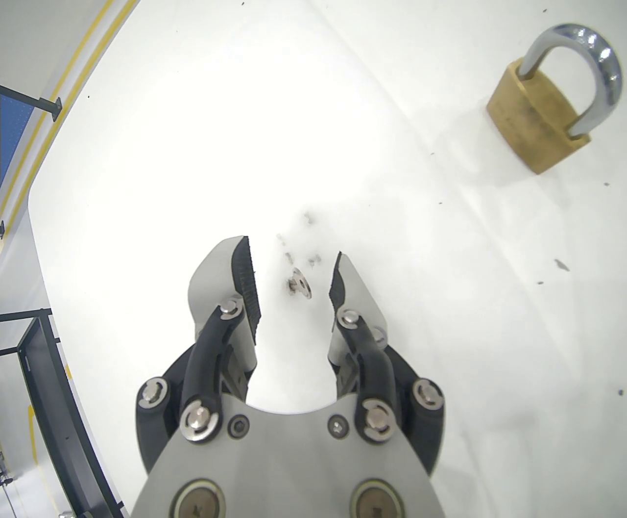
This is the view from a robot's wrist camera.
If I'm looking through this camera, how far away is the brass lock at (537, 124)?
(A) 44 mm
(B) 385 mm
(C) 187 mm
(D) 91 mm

D

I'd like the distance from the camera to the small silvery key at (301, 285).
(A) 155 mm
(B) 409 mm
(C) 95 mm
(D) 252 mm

A

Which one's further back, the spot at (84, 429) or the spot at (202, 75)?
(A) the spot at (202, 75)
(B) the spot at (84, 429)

B

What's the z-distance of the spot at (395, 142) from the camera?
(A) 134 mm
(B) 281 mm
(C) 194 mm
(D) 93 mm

A

